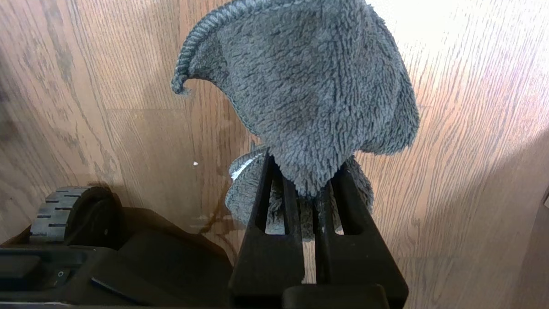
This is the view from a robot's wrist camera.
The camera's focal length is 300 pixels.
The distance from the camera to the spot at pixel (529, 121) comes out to 44.9 cm.
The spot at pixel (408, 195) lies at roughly 51.4 cm from the camera.
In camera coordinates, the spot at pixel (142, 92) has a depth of 43.6 cm.
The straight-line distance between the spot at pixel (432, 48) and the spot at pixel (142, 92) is 41.8 cm.
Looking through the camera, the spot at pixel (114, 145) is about 47.7 cm away.
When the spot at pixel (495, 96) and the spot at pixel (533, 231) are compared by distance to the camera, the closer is the spot at pixel (495, 96).
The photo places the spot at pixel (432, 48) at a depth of 40.4 cm.
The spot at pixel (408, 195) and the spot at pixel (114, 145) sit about 50.0 cm from each other.
